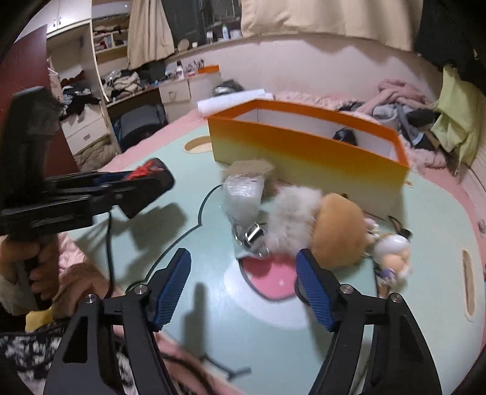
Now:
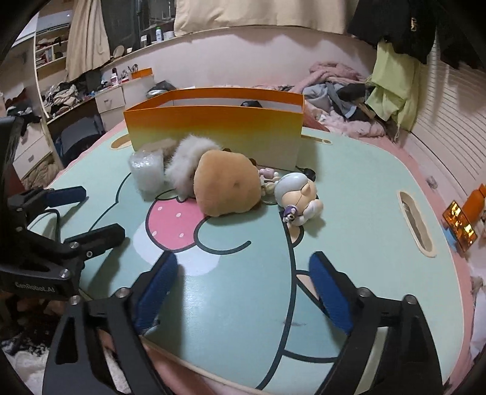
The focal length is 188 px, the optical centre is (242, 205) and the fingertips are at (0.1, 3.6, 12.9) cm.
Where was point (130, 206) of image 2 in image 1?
[217, 234]
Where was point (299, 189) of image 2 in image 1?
[399, 253]
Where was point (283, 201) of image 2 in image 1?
[382, 261]
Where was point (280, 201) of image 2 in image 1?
[377, 259]
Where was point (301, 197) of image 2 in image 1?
[399, 262]
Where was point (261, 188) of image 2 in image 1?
[365, 241]
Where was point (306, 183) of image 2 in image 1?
[406, 249]
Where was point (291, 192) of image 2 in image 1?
[392, 255]
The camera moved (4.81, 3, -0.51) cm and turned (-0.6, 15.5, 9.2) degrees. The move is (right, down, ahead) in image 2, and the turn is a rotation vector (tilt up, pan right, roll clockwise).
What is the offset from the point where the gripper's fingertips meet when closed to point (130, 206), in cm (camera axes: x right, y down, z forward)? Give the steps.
In image 1: (217, 234)
Lens distortion: too large to triangulate
Depth ~ 15.9 cm
Right of the camera ~ -10.9 cm
Down from the camera ~ 0.1 cm
From the fingertips = (right, down, depth) - fingertips = (-10.9, 0.1, 15.9) - (0.1, 3.6, 12.9) = (-11.0, -3.5, 3.0) cm
Between the fingers? no
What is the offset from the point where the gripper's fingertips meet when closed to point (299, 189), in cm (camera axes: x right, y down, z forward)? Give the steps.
In image 1: (399, 253)
Lens distortion: too large to triangulate
Depth ~ 12.9 cm
Right of the camera = (x - centre x) * depth / focal length = (299 - 242) * 12.9 / 188 = 3.9 cm
Down from the camera = (y - centre y) * depth / focal length = (189 - 205) * 12.9 / 188 = -1.1 cm
From the fingertips = (right, down, depth) - fingertips = (3.9, -1.1, 12.9) - (0.1, 3.6, 12.9) = (3.8, -4.7, 0.0) cm
Between the fingers? no
